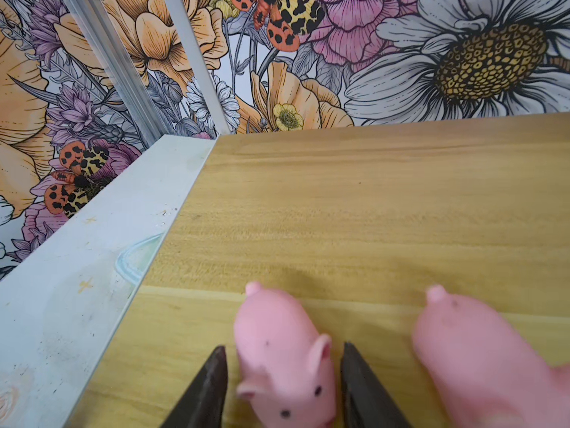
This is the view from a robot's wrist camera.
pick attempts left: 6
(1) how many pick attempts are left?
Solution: There are 6 pick attempts left.
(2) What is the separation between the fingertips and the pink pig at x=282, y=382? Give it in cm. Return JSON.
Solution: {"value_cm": 1.6}
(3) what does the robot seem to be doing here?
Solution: It looks like it's lining up to grasp one of the pink toys.
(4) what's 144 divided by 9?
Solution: 144 divided by 9 is 16.
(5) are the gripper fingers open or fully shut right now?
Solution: They're apart, with a gap between them.
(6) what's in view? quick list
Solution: Pink toys, black gripper fingers, wooden surface, floral backdrop
